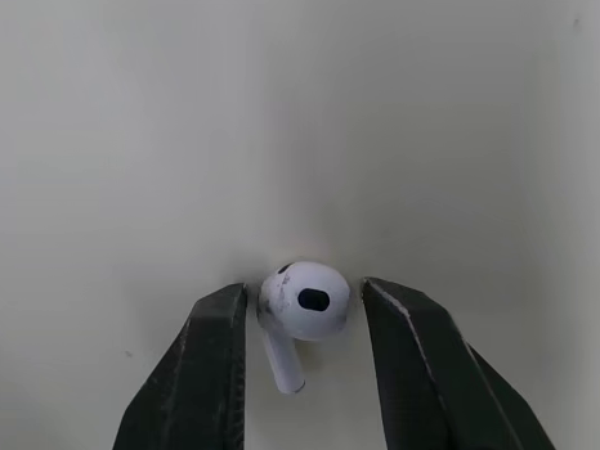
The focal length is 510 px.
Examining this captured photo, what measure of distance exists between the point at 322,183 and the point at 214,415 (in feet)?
0.16

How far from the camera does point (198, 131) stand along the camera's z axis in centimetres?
9.0

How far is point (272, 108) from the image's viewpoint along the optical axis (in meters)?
0.09

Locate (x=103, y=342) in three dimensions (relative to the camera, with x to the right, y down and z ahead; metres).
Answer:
(-0.042, 0.025, 0.103)

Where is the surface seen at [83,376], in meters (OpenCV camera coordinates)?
(-0.048, 0.033, 0.105)

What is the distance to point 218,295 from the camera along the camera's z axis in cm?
8.6

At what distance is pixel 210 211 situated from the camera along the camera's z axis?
0.10 meters

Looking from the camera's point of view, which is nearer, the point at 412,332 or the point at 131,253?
the point at 412,332

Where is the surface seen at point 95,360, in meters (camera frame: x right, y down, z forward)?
(-0.044, 0.030, 0.104)

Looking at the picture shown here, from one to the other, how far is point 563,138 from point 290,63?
51mm

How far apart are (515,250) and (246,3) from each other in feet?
0.22

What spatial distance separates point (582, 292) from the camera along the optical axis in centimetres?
10.3

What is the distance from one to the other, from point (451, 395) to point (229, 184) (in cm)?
5.3

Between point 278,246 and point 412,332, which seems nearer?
point 412,332

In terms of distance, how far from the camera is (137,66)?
0.09m

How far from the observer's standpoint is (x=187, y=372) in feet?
0.22

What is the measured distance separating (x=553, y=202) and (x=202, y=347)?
70mm

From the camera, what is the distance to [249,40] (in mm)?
84

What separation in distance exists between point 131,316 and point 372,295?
5.0cm

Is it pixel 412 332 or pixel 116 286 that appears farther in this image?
pixel 116 286

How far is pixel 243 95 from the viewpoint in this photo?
88mm
